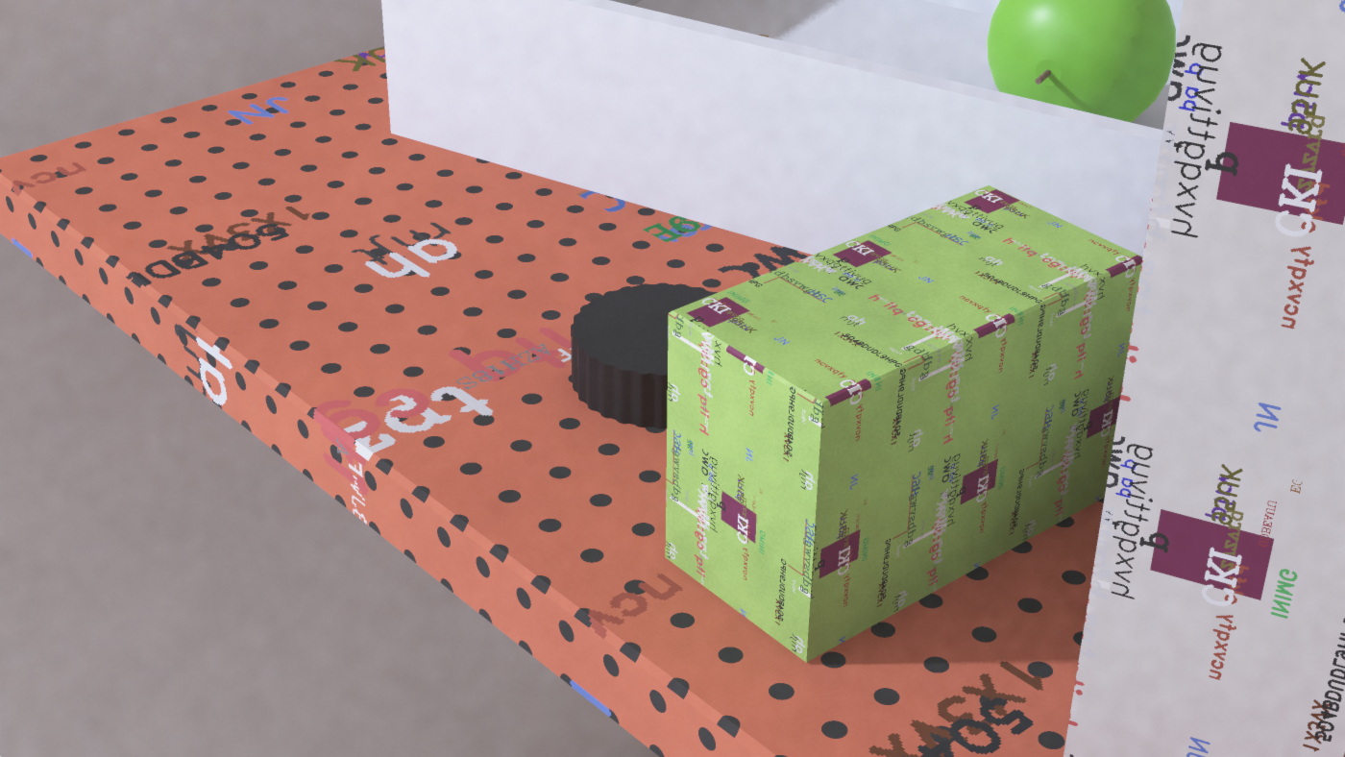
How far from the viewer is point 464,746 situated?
1276mm

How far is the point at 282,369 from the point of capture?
2.050 ft

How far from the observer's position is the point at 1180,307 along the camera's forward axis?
379 millimetres

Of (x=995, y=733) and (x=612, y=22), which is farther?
(x=612, y=22)

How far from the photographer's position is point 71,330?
942mm

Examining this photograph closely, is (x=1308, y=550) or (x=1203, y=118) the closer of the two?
(x=1203, y=118)

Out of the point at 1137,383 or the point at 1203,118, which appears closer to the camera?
the point at 1203,118

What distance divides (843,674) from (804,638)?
1.4 centimetres

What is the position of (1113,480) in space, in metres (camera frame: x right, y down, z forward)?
(0.093, 0.022, 0.404)

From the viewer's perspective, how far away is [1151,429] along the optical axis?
0.395 metres

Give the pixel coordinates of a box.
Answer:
[892,412]

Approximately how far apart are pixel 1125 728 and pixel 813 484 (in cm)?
9.5

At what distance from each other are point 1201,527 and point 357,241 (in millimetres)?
385

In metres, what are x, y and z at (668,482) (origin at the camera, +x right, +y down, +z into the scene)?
(-0.001, 0.029, 0.525)

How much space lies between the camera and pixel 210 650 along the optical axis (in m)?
1.089

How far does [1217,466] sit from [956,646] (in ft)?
0.439

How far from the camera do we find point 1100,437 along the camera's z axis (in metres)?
0.551

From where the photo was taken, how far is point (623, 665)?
0.510m
